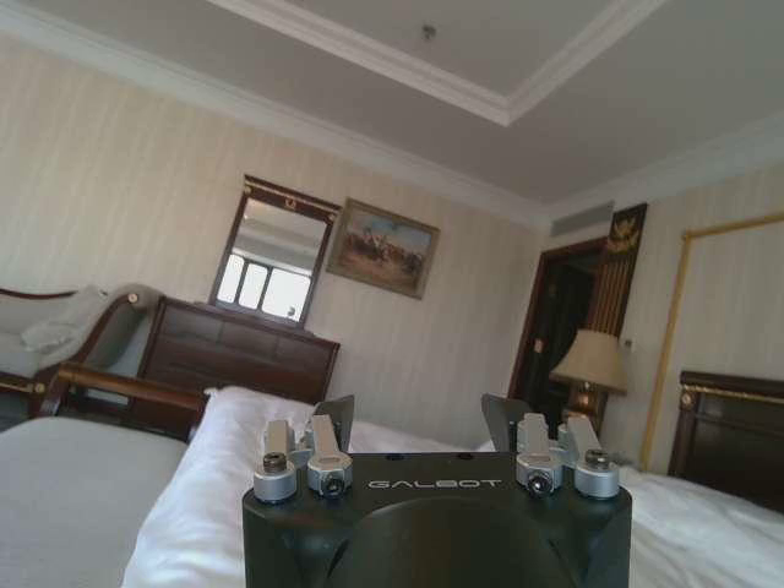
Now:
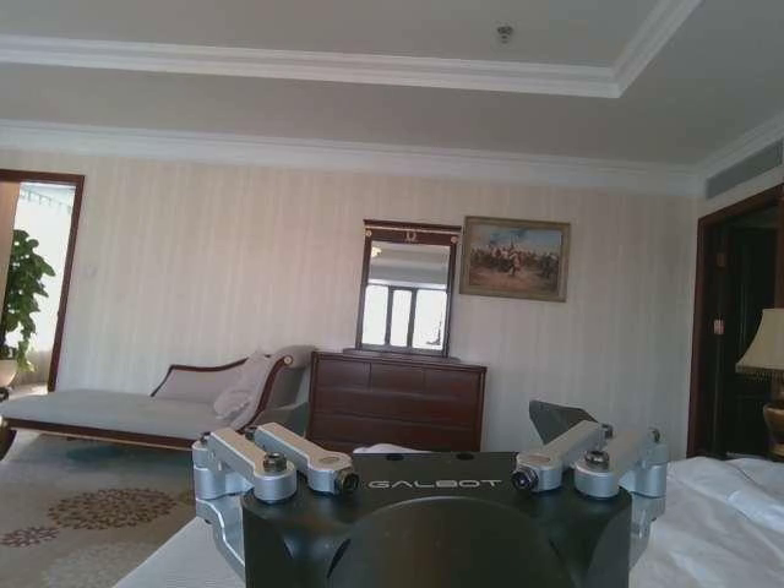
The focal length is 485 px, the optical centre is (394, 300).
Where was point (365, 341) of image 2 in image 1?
[220, 298]
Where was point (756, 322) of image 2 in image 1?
[569, 342]
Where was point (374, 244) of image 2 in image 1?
[249, 202]
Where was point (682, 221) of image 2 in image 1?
[528, 250]
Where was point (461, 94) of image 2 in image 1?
[372, 77]
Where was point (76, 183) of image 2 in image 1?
out of view
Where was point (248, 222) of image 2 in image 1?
[109, 141]
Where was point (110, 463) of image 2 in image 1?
out of view
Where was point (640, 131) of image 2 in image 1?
[514, 162]
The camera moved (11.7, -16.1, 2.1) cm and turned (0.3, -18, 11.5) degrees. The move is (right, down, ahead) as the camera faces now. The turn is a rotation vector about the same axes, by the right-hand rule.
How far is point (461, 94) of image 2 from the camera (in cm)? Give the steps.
In image 1: (372, 77)
Lens distortion: small
Corrected for the turn = (372, 77) rotated by (-0.3, 18, -11.5) degrees = (481, 69)
Disparity in y = 69 - 94 = -25 px
Pixels from centre = 69 - 300 = -231 px
Depth = (focal length * move down - pixels from centre * move ahead) / disparity = (485 * (-16.1) - (-231) * 2.1) / (-25) = (-7808.5 - (-485.1)) / (-25) = -7323.4 / (-25) = 292.9 cm
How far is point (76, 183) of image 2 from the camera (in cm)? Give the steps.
In image 1: out of view, so can't triangulate
Estimated depth ≈ 389.5 cm
